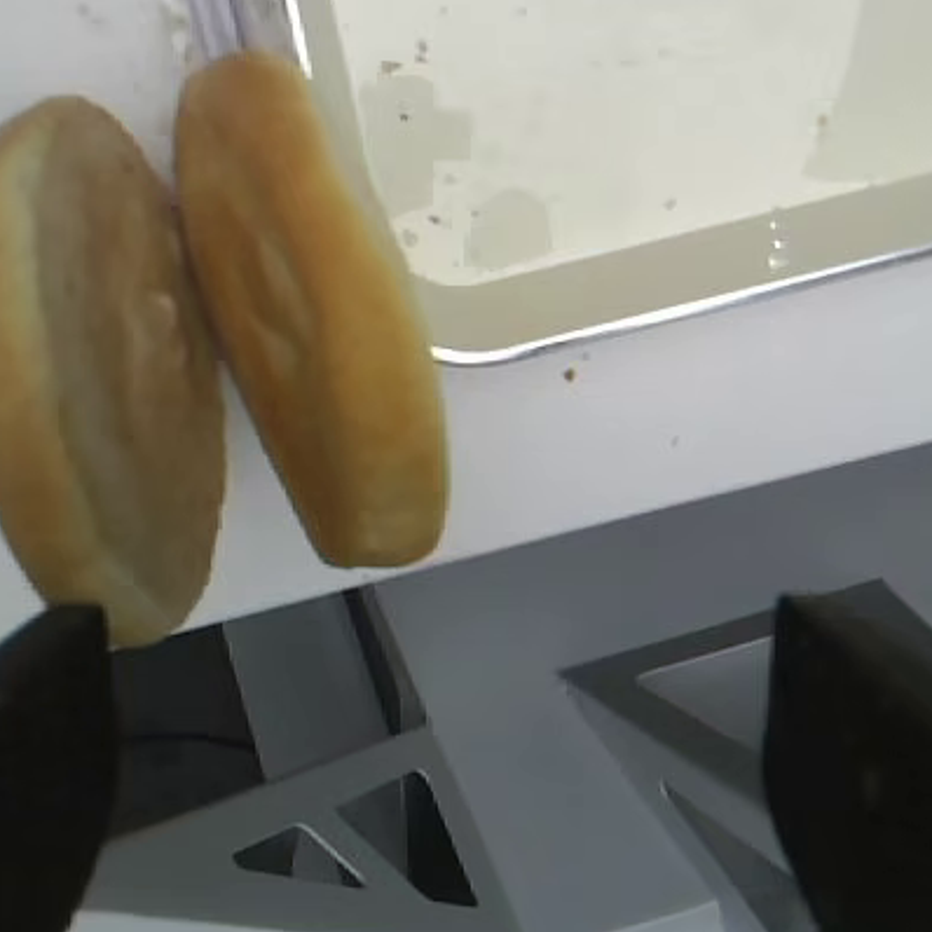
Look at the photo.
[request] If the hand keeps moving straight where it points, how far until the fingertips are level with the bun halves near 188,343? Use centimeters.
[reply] 10.3 centimeters.
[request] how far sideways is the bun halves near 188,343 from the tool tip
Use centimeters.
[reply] Left by 4.6 centimeters.
